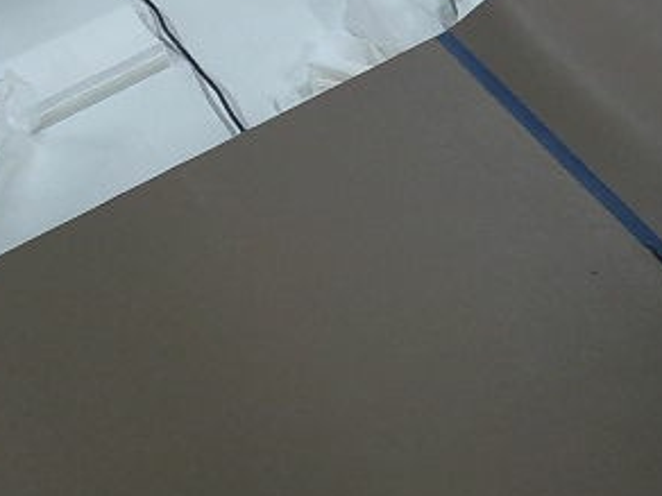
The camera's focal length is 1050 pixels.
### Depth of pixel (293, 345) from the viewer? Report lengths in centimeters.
55.6 cm

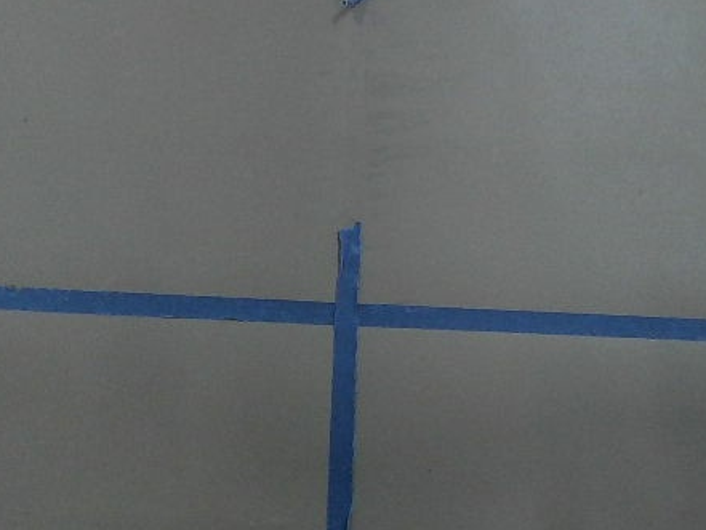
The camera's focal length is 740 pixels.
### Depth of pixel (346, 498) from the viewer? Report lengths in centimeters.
28.4 cm

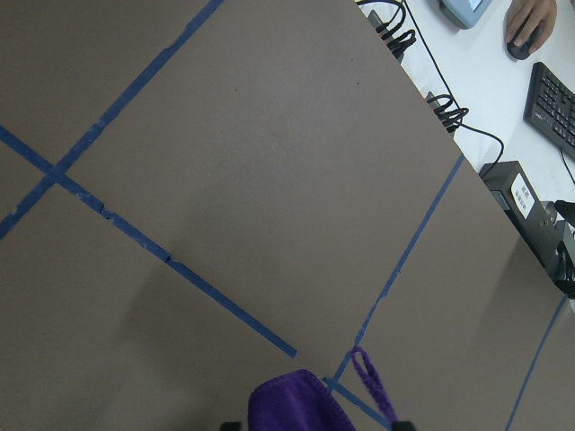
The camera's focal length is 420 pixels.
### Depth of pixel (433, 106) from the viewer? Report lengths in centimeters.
72.8 cm

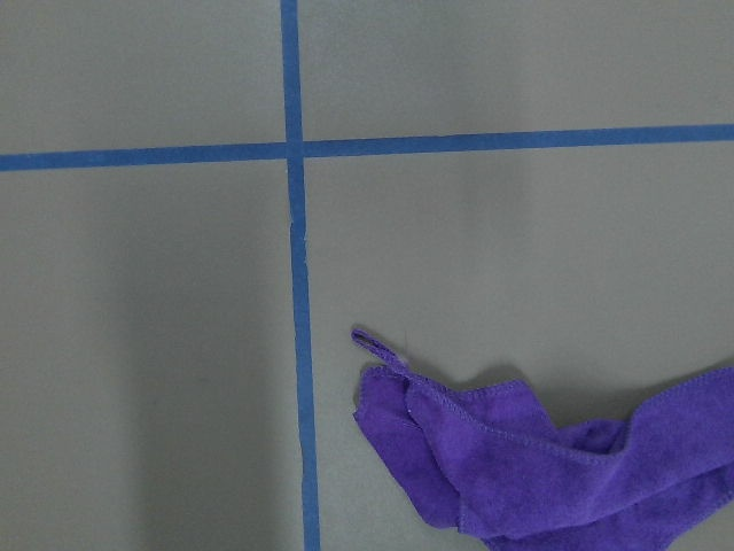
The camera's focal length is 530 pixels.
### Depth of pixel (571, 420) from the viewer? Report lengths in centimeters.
33.2 cm

